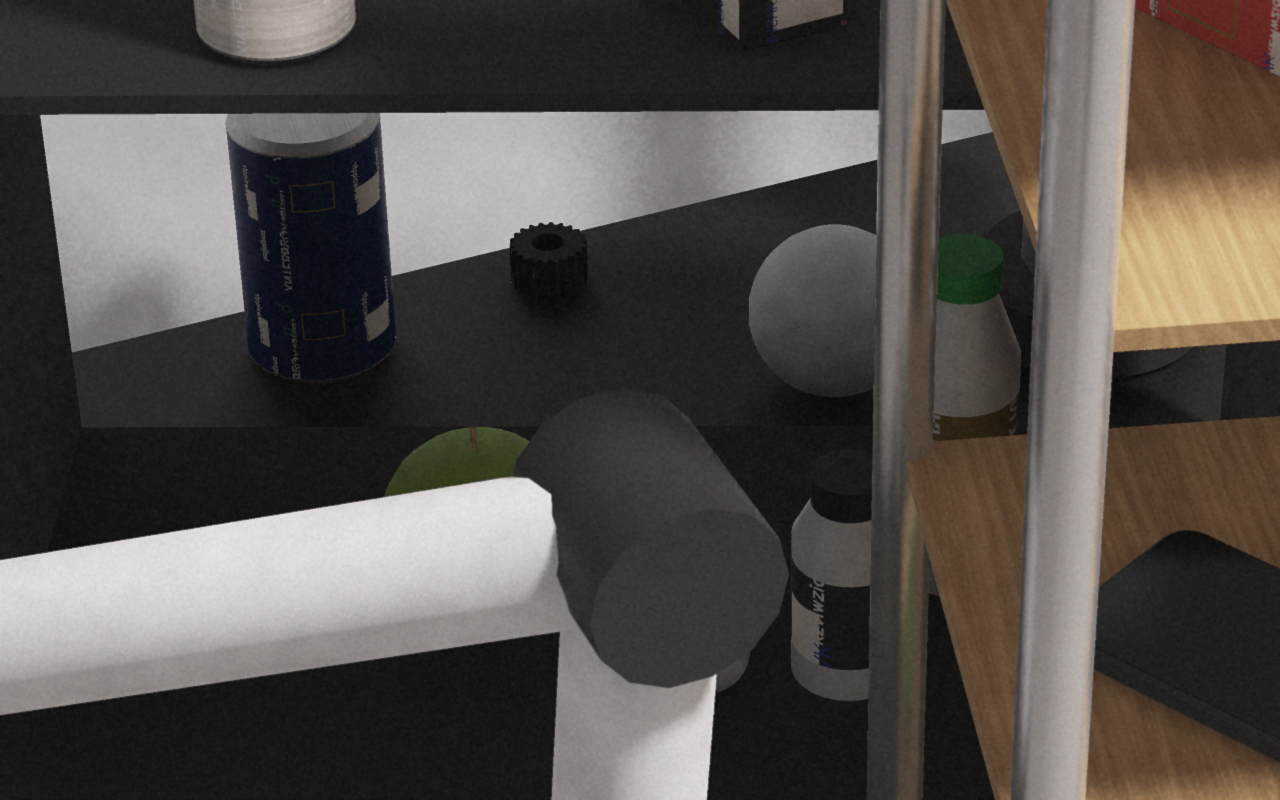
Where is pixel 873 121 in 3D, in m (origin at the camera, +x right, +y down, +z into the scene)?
(0.119, -0.142, 1.825)

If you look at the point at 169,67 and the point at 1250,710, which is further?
the point at 169,67

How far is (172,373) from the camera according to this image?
5.205ft

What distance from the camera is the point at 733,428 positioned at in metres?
1.529

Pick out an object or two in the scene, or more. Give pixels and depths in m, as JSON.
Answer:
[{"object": "ball", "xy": [818, 310], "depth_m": 1.511}, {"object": "gear", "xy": [548, 261], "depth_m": 1.619}]

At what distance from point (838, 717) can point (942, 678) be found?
0.154 feet

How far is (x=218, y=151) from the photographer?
5.513ft

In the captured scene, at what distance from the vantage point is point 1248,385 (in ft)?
4.697

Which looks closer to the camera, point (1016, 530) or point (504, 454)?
point (1016, 530)

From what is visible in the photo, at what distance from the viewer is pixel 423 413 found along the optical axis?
1556 millimetres

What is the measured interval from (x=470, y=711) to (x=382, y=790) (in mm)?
55

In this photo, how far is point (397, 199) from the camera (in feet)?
5.689

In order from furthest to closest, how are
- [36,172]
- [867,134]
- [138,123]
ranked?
[867,134] > [138,123] > [36,172]

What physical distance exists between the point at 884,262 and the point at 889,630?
0.144 meters

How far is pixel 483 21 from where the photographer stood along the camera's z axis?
120.4 cm

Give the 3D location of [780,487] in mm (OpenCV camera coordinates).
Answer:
(59, 36, 1493)

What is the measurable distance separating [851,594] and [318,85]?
31.0 centimetres

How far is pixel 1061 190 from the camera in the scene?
2.726ft
